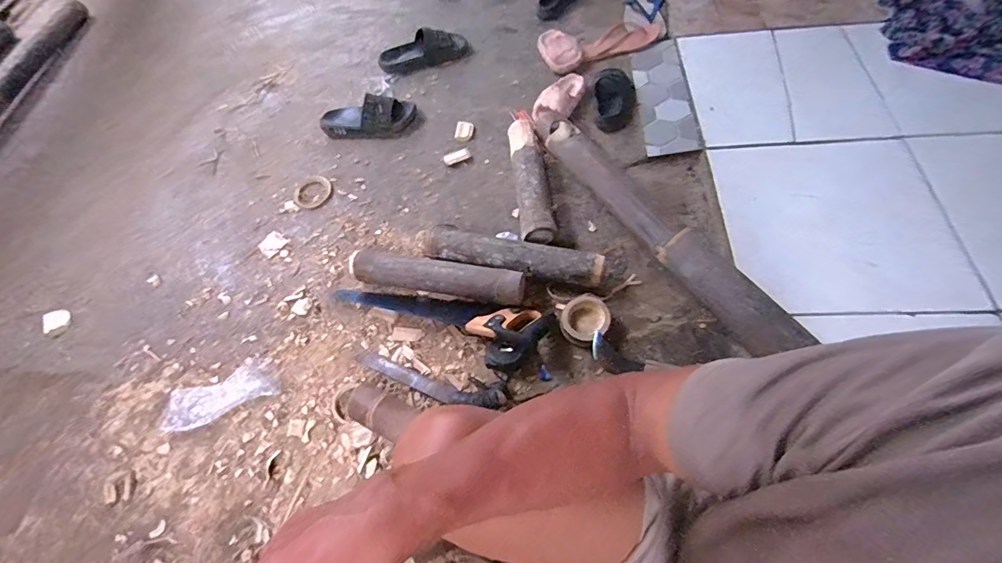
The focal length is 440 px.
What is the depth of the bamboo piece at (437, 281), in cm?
90.6
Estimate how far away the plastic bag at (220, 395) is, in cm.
86.8
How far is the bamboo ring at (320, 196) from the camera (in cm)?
109.5
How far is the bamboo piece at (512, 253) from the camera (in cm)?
89.9
